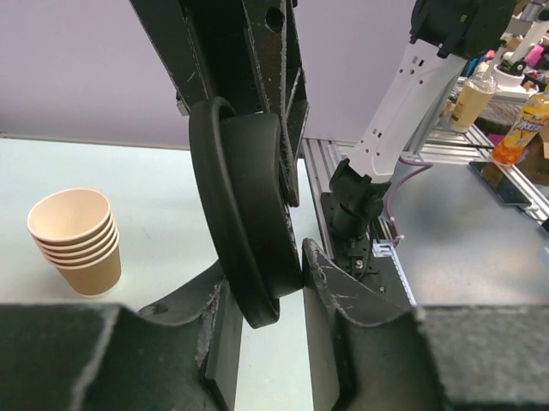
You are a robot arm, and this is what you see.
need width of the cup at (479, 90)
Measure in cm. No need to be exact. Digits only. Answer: 8
